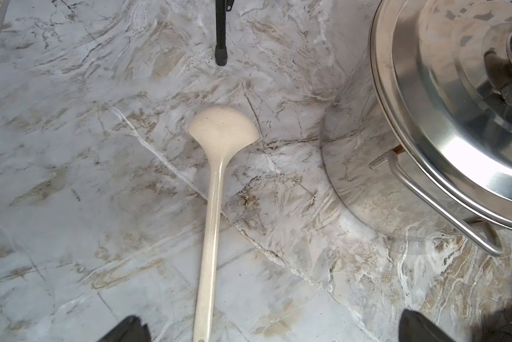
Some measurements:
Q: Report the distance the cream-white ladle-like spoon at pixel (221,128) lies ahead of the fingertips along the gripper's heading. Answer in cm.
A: 22.4
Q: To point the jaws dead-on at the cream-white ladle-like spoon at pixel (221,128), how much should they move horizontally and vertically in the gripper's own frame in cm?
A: left 6.0, up 0.5
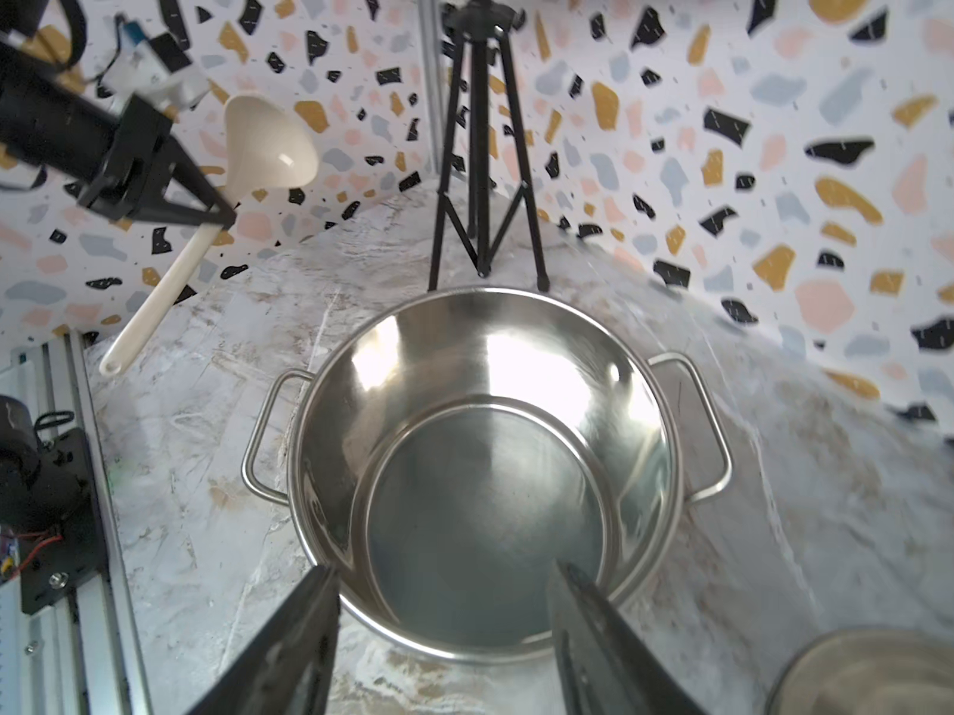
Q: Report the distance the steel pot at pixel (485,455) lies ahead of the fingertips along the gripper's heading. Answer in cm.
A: 28.7
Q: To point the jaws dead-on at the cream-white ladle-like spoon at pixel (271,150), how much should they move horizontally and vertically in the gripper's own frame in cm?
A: left 16.8, up 8.0
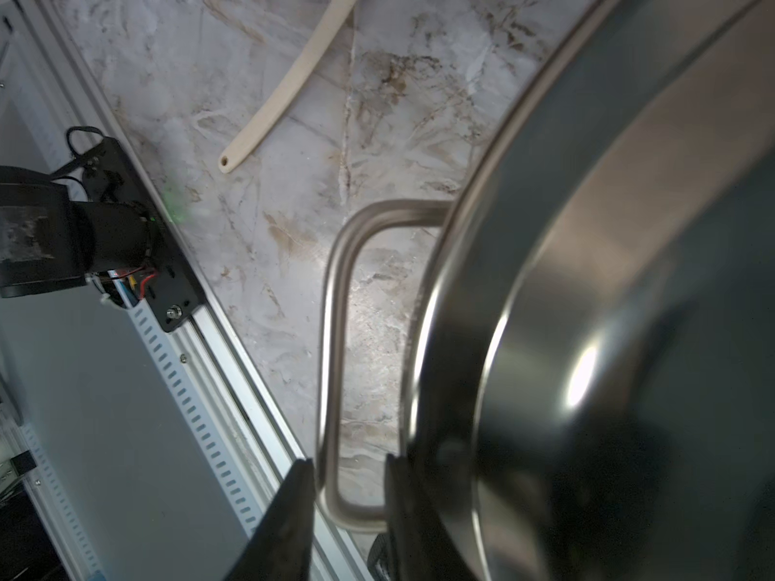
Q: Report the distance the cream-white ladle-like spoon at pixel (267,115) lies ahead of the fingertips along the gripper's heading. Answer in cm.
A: 24.4
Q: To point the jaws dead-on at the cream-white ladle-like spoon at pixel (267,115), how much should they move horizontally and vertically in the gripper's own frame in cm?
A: left 7.4, up 8.6
